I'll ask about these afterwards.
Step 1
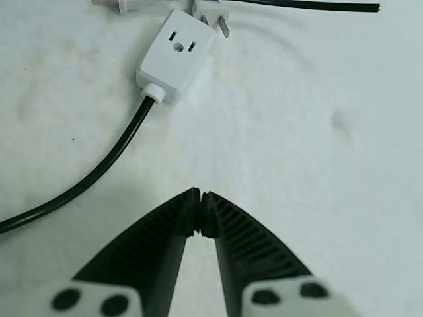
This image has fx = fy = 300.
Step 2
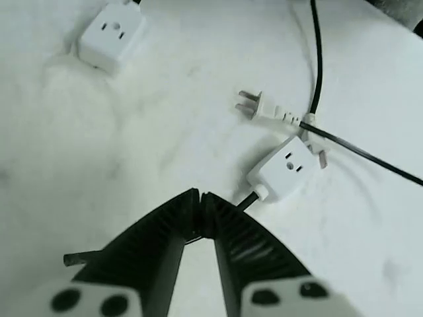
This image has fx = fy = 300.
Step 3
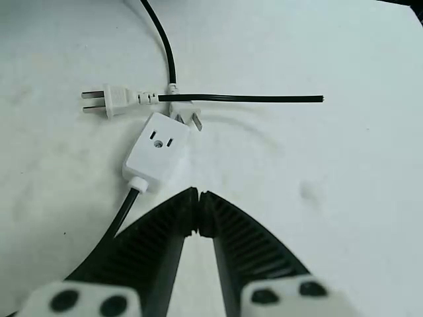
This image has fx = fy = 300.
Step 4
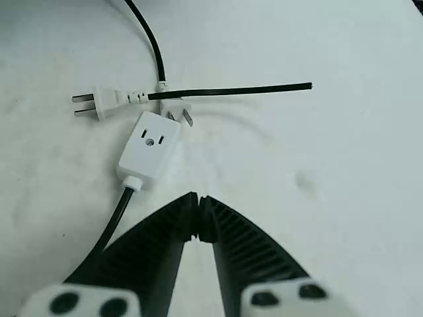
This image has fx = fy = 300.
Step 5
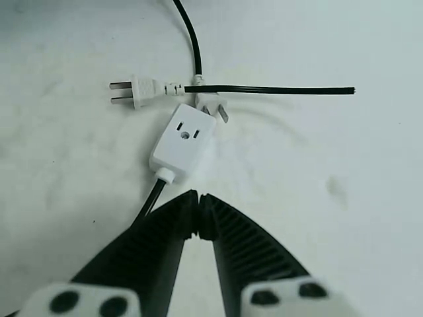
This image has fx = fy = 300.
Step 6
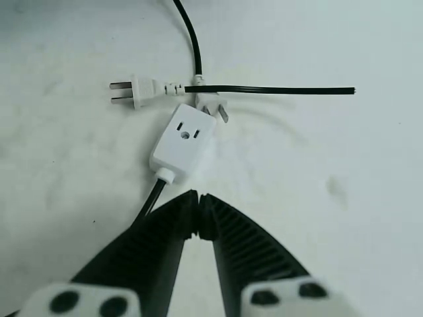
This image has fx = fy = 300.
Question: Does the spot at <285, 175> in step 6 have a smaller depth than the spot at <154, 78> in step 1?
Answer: no

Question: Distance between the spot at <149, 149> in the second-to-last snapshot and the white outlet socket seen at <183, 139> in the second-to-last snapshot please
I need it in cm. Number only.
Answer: 2.8

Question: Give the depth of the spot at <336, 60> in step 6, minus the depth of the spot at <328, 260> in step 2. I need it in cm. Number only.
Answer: 7.1

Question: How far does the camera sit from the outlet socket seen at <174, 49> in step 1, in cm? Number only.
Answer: 16.7

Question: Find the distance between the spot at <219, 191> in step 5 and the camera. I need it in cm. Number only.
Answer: 20.1

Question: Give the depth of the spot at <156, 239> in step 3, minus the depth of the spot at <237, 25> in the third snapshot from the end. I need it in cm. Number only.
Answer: -19.9

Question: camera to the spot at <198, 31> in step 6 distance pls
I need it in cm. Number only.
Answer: 26.8

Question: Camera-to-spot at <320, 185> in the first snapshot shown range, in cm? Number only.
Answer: 18.9

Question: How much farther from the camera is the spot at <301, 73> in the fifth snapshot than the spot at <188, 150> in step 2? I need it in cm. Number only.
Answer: 6.3

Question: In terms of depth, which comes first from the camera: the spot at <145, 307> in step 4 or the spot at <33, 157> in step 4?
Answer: spot at <145, 307> in step 4

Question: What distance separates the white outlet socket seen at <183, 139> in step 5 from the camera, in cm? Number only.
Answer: 19.0

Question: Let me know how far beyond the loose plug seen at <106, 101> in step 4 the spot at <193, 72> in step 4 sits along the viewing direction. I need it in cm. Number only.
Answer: 4.9

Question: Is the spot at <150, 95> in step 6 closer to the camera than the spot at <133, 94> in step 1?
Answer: no

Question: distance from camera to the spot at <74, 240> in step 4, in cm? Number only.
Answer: 17.3

